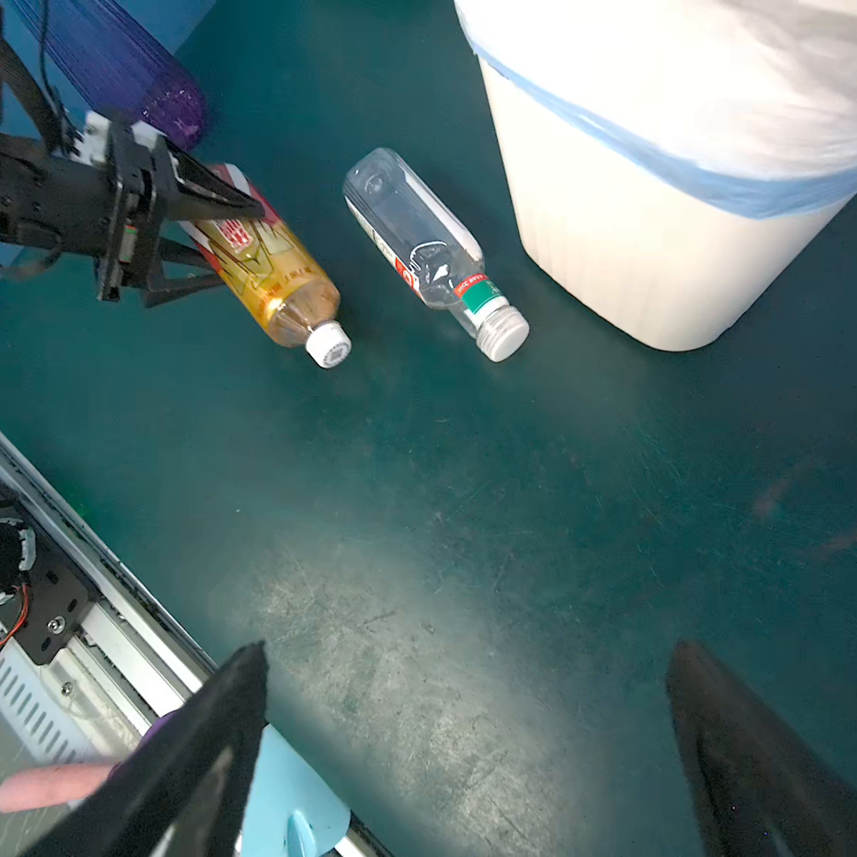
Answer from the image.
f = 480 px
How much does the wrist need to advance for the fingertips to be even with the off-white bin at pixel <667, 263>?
21.1cm along the approach axis.

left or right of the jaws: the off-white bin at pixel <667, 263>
Right, as far as I can tell.

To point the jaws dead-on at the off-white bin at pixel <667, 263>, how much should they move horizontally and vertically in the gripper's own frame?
Move the gripper 12.0cm to the right and 2.8cm up.

